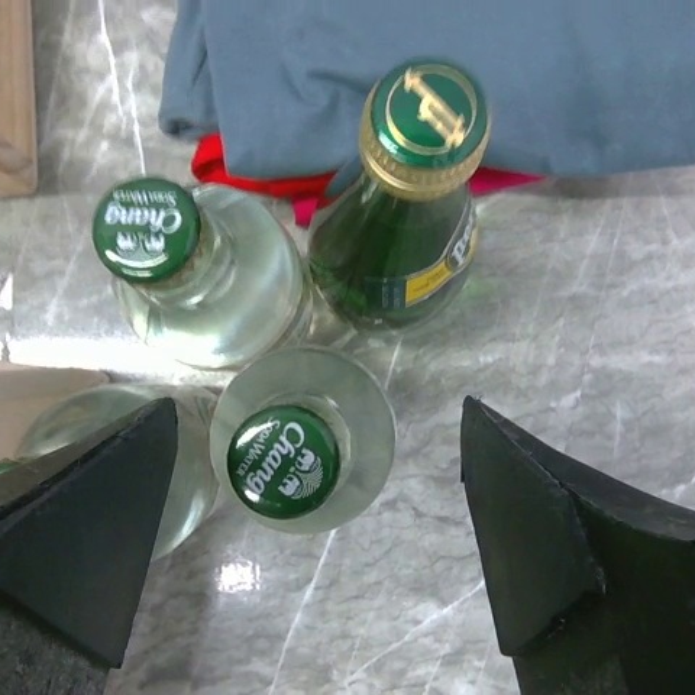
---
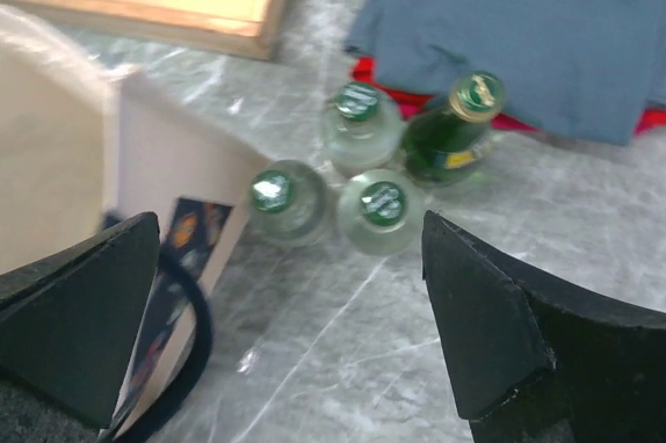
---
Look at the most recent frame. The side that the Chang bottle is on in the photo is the right.
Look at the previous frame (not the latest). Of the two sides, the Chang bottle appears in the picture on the left.
